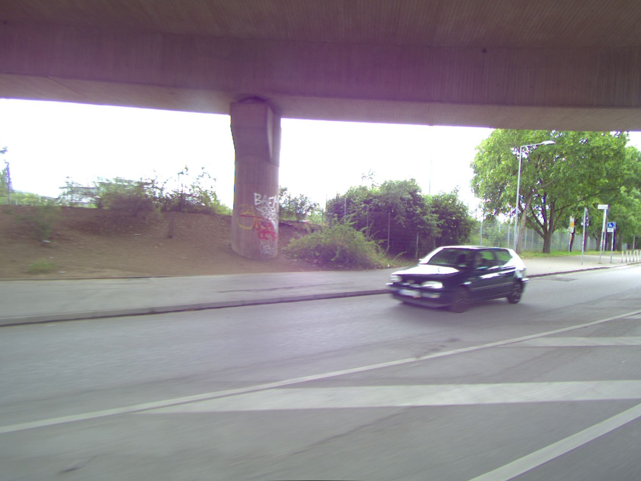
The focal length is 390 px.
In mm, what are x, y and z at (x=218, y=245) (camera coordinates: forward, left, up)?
(16762, 4326, -181)

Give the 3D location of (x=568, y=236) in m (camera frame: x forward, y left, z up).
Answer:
(47.27, -29.53, 0.48)

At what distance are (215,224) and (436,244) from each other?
1362 cm

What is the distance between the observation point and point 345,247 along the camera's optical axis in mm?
16575

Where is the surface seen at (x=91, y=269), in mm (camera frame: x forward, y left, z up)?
(12017, 7031, -870)

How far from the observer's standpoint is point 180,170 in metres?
19.8

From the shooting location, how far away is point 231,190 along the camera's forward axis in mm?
16708

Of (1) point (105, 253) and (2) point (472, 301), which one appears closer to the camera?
(2) point (472, 301)

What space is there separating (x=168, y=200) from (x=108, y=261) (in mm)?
8692

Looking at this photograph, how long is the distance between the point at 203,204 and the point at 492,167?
73.8 feet

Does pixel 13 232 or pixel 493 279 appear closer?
pixel 493 279

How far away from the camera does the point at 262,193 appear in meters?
16.3

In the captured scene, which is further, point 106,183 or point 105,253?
point 106,183

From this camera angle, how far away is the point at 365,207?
22.8 m

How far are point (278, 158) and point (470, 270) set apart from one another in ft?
34.2

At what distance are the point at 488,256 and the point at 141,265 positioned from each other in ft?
34.0

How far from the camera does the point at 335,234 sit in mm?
18421

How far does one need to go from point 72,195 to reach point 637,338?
855 inches

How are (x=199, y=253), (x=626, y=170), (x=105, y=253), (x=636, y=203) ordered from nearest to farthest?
(x=105, y=253) < (x=199, y=253) < (x=626, y=170) < (x=636, y=203)

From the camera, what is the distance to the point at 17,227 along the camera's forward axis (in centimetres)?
1411

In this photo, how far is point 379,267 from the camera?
1670cm

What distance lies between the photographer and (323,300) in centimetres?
971

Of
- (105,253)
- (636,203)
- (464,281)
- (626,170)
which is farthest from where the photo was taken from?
(636,203)
